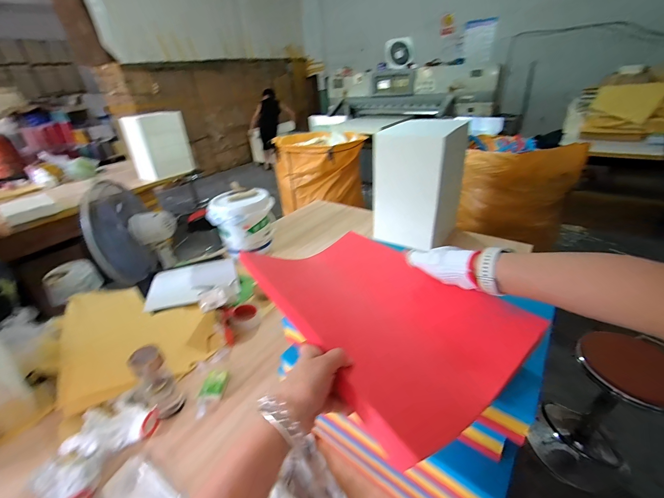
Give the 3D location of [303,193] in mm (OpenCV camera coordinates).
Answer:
(-227, -438, 2350)

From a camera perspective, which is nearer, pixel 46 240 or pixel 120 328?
pixel 120 328

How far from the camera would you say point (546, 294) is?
357 millimetres

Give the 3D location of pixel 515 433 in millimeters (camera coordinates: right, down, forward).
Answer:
(222, 224, 361)

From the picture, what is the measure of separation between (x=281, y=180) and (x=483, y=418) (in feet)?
7.419

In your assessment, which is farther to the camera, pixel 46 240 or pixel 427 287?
pixel 46 240

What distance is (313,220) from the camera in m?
1.556

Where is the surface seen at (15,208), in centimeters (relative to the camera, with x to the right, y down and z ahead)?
(-187.3, -24.4, 176.2)

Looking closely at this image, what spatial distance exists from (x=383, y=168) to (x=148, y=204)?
6.359 ft

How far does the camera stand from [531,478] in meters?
1.258

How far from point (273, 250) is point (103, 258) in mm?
636

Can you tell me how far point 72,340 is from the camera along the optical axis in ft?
2.766

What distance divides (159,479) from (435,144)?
1.162 m

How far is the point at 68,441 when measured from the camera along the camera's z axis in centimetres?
66.8

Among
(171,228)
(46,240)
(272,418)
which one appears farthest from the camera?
(46,240)

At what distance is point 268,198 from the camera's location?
4.226 feet

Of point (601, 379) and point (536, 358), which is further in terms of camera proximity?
point (601, 379)

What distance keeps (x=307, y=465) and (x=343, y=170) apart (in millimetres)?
1942

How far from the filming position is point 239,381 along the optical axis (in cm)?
79.5

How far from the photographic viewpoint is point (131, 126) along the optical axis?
2192 mm

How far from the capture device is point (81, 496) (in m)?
0.575

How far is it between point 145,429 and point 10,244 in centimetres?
169.1

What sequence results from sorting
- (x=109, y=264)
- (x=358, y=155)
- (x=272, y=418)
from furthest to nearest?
1. (x=358, y=155)
2. (x=109, y=264)
3. (x=272, y=418)
